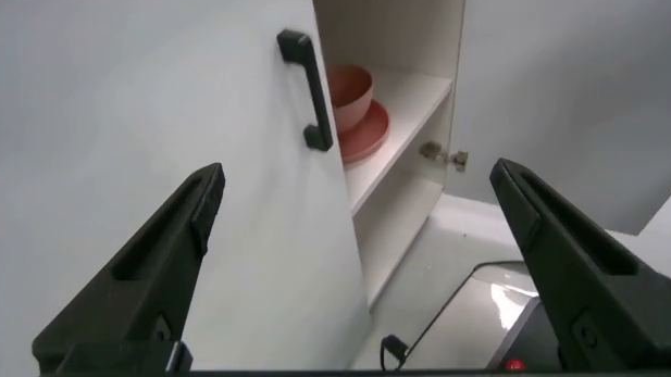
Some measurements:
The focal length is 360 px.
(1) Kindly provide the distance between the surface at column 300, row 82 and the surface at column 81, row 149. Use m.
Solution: 0.158 metres.
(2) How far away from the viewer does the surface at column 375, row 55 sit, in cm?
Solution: 69.4 centimetres.
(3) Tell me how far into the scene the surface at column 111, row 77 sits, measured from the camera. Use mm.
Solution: 151 millimetres.
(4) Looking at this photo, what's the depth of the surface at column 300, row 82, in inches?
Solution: 10.6 inches.
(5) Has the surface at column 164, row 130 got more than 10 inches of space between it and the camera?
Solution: No.
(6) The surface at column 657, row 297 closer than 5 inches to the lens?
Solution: Yes.
